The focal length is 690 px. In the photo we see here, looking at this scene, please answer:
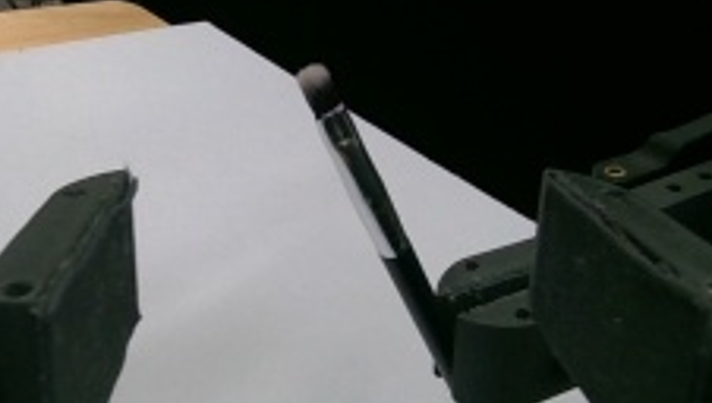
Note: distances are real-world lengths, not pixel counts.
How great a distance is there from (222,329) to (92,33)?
360mm

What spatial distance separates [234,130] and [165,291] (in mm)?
178

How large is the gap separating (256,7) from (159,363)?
122.5 centimetres

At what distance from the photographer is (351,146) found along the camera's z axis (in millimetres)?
107

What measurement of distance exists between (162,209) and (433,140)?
913mm

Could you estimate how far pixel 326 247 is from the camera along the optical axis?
40.4 cm

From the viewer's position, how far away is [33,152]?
14.68 inches

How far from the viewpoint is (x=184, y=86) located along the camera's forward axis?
1.648ft

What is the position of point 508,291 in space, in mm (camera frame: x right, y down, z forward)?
(31, 18, 146)

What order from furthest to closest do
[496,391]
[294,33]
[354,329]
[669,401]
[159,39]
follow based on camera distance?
[294,33], [159,39], [354,329], [496,391], [669,401]

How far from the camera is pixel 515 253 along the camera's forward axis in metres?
0.155

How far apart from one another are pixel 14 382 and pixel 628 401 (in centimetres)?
7.0

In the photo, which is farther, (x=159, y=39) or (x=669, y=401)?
(x=159, y=39)

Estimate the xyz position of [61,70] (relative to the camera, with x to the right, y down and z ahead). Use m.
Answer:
(-0.208, -0.092, 0.456)

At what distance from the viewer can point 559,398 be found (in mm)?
369

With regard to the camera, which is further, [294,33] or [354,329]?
[294,33]

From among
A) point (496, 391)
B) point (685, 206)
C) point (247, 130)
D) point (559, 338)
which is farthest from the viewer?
point (247, 130)

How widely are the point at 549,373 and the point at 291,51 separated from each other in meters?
1.306

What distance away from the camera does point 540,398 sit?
5.57 inches

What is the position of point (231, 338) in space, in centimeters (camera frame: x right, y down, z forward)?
(-5.9, 6.4, 31.8)

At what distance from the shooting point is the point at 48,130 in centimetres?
39.5

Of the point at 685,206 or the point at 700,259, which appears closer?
the point at 700,259

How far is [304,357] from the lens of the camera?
12.83 inches
